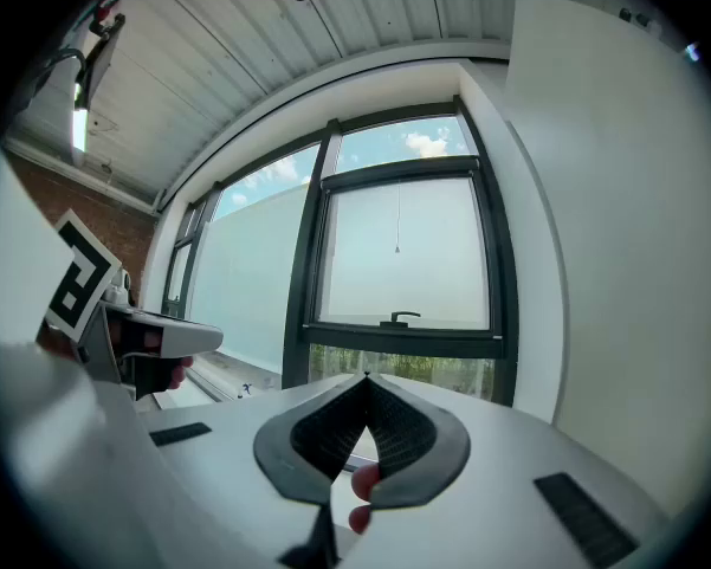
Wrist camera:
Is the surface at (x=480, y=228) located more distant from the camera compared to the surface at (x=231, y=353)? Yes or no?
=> No.
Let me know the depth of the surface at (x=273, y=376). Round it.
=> 1.01 m.
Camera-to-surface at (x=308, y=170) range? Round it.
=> 1.21 m.
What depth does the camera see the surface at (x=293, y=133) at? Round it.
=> 1.23 m.
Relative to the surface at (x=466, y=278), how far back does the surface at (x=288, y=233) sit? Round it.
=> 0.41 m.
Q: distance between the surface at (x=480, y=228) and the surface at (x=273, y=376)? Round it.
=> 1.40 m.
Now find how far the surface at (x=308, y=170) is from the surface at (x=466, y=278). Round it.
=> 1.30 m.
